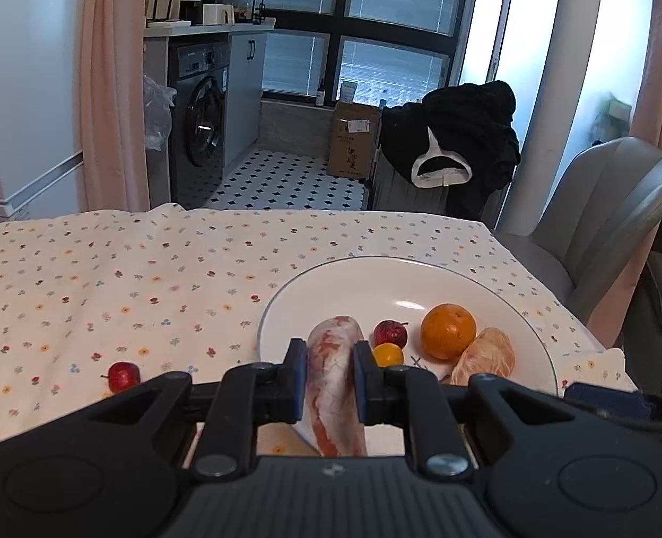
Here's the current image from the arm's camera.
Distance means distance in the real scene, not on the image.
The point at (69, 107) and the point at (383, 511) sit about 1153 mm from each other.
Checking the point at (382, 5) against the point at (383, 511), the one with less depth is the point at (383, 511).
Out of the point at (368, 107) and the point at (69, 107), closest to the camera is the point at (69, 107).
The real-world distance between the point at (503, 4) and the point at (81, 287) is approximately 1961 mm.
